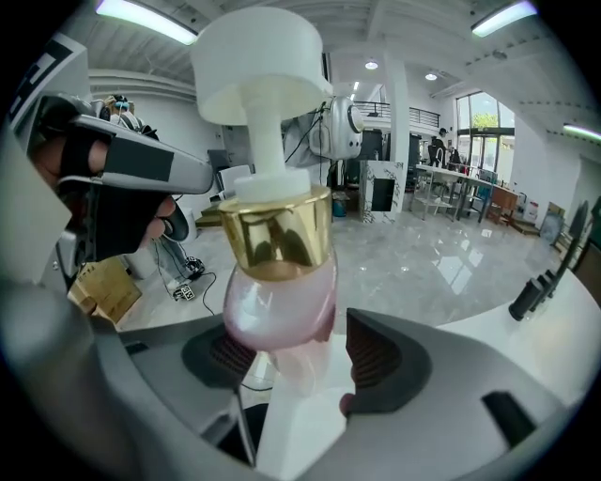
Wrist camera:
### Which sits in front relative to the camera, the point at <224, 286> or the point at <426, 192>?
point at <224, 286>

### Looking at this photo, what's the depth of the point at <183, 276>? Measure in centimeters. Digits only.
107.0

### So how far away from us is the point at <410, 162> in this picture? Measure in centimeters. Digits only.
195.3

### I need to know which is nearer the camera, the point at <202, 154> or the point at <307, 134>.
point at <307, 134>

### Is the camera more than 50 cm away from the point at <334, 142>? Answer yes or no.
Yes.

### What is the direct line distance between the point at <410, 162> and the point at <202, 154>? Measure in centimeters. Digits only.
413.9

